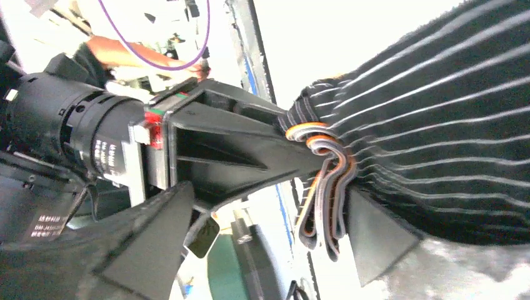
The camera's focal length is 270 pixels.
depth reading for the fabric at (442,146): 8 centimetres
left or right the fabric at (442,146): right
